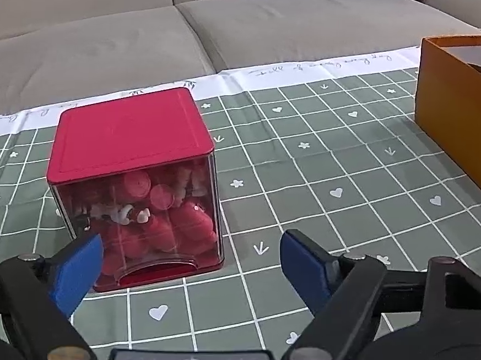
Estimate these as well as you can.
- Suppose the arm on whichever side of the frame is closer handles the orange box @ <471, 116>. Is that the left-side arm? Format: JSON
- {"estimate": "no"}
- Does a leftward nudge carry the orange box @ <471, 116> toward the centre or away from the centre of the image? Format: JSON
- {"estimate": "toward the centre"}
